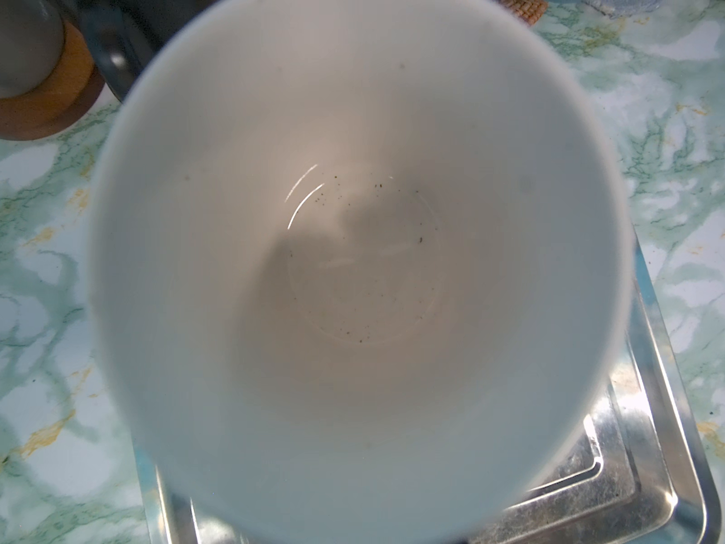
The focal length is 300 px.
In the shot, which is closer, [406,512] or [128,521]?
[406,512]

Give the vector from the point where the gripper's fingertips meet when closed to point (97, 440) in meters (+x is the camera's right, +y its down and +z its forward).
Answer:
(-0.167, 0.053, 0.103)

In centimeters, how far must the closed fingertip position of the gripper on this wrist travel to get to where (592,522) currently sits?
22.3

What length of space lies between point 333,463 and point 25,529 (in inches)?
10.22

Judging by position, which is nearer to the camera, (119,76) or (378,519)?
(378,519)

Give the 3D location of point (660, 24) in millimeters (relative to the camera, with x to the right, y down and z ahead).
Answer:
(239, -186, 227)

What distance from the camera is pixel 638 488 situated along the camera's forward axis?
21.5 centimetres

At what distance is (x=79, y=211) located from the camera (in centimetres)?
20.3

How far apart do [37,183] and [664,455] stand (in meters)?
0.46

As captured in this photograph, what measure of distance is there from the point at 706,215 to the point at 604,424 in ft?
0.55

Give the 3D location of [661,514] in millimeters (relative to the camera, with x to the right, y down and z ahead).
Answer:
(206, 156, 216)

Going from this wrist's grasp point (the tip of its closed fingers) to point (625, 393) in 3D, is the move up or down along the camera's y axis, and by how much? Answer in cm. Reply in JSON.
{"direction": "down", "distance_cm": 3.5}

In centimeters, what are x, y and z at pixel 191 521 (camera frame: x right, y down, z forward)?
(-10.6, 14.4, 20.0)

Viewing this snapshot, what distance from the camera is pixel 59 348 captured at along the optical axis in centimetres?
20.0

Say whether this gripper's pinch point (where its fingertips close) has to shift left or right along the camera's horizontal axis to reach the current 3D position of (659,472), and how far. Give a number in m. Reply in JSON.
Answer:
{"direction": "right", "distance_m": 0.205}

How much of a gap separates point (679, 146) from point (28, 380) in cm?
48.1

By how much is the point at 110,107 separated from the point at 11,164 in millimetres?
72

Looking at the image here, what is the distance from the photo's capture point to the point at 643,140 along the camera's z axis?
0.22m

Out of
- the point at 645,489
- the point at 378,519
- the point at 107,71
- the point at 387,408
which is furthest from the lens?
the point at 645,489

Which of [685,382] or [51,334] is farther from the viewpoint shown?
[685,382]

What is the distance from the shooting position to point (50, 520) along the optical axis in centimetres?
19.8

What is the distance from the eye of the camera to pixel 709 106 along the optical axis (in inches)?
8.95

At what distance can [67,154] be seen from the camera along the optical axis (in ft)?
0.67

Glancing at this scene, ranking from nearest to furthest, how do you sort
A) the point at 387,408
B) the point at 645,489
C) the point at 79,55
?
the point at 387,408 < the point at 79,55 < the point at 645,489

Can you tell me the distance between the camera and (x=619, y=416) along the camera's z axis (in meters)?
0.22

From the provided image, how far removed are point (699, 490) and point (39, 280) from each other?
0.45 m

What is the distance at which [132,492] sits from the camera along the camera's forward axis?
0.658 feet
